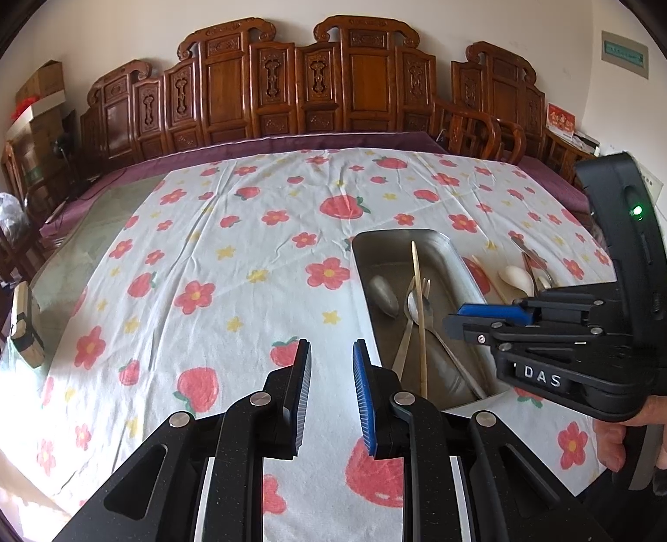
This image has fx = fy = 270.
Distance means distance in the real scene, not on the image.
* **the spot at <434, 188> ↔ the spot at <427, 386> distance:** 419 millimeters
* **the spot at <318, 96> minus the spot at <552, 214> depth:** 602 millimeters
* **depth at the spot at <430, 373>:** 234 millimeters
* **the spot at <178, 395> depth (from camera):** 212 millimeters
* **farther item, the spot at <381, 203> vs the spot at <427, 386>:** the spot at <381, 203>
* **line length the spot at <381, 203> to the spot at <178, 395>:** 416 millimeters
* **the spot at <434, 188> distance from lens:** 510 millimeters
